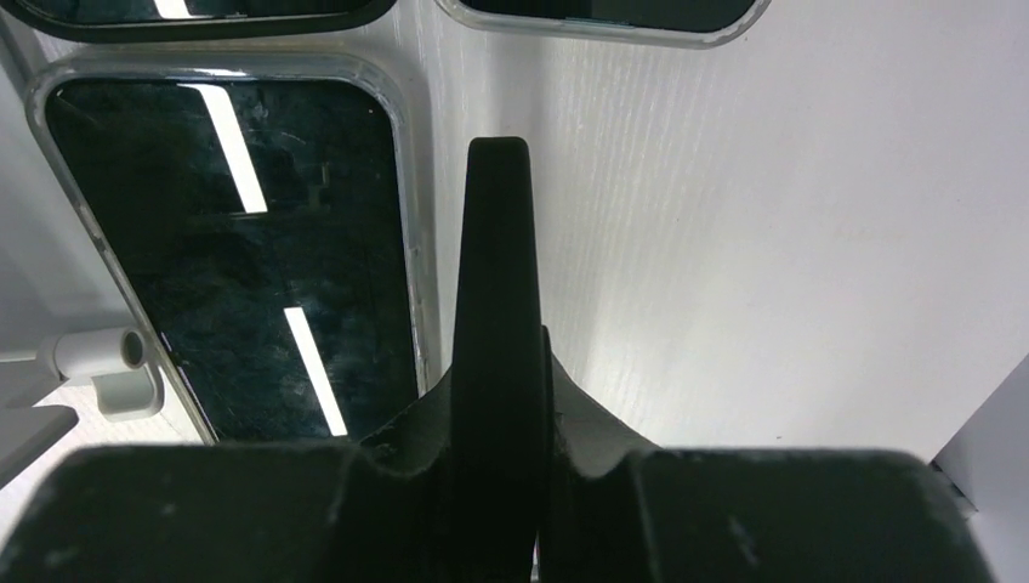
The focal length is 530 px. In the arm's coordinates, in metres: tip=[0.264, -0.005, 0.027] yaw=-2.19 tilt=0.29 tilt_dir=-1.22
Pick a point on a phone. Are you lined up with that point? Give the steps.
Phone: at (233, 167)
Where the gripper would land: (495, 303)
Gap right in the image ≈ -0.060 m
Gap up in the image ≈ 0.055 m
Image right, in the arm's axes = (cos(yaw), sin(yaw)) = (cos(-2.19), sin(-2.19)) = (-0.580, -0.814)
Image up, in the arm's axes = (-sin(yaw), cos(yaw)) = (0.814, -0.580)
Move = gap right × image right + gap up × image up = -0.060 × (-0.580, -0.814) + 0.055 × (0.814, -0.580) = (0.080, 0.017) m
Goal = tip + move = (0.264, -0.005) + (0.080, 0.017) = (0.344, 0.012) m
Length of the move = √(0.080² + 0.017²) = 0.082 m
Lined up (within 0.02 m)? 0.082 ≥ 0.02, so no
